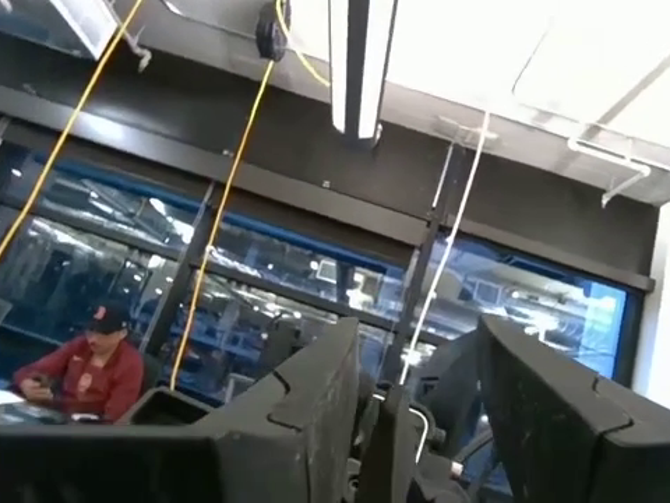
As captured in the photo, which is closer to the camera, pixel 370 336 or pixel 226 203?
pixel 370 336

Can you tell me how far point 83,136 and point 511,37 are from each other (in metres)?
2.688

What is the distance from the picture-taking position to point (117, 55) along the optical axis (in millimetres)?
3178

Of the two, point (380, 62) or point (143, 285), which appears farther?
point (143, 285)

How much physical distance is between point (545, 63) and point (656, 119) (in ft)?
2.061

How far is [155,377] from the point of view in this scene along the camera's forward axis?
2848mm

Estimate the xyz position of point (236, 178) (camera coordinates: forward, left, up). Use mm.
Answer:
(2892, 614, 461)

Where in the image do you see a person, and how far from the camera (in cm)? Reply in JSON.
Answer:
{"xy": [88, 376], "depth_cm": 226.5}

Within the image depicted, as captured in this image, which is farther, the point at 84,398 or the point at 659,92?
the point at 84,398

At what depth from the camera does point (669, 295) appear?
2.453 metres

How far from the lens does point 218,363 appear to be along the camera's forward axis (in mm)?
2905

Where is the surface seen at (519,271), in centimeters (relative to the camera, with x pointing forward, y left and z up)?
(274.3, -115.4, -12.6)

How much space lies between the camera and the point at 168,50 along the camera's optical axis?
3.088 metres

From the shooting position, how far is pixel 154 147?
9.861 ft

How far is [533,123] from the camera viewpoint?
2.389 meters

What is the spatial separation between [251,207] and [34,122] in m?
1.577

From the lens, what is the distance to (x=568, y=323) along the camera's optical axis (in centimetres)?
267.3

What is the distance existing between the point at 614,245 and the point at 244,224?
7.668 feet
